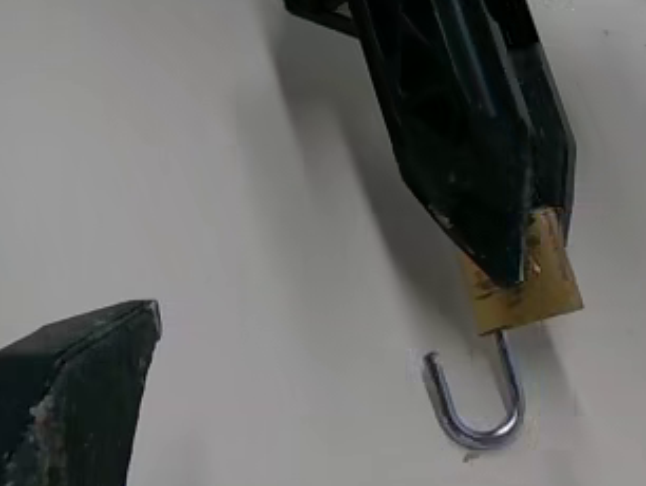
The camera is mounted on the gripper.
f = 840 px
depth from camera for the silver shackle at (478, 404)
18.7 cm
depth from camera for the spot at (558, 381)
19.3 cm
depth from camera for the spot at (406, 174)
17.2 cm
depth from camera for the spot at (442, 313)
19.6 cm
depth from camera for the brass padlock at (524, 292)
18.5 cm
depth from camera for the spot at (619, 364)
19.8 cm
